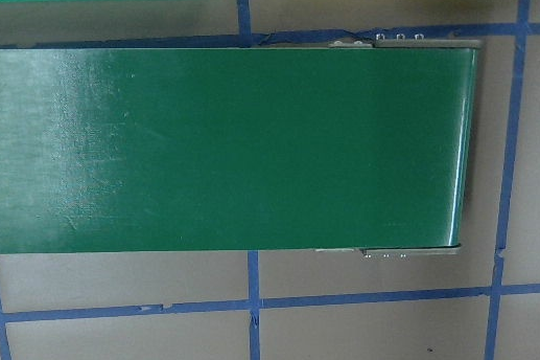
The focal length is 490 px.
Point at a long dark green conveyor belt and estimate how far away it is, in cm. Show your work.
Pixel: (212, 148)
Edges: (192, 49), (194, 249)
Apparent size = √((194 - 192)² + (249 - 49)²) = 200 px
Real size ≈ 14.6 cm
Depth = focal length × real size / apparent size = 490 × 14.6 / 200 = 35.8 cm
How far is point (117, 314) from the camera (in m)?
0.469
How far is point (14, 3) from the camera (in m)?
0.392
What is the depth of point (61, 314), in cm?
46.7
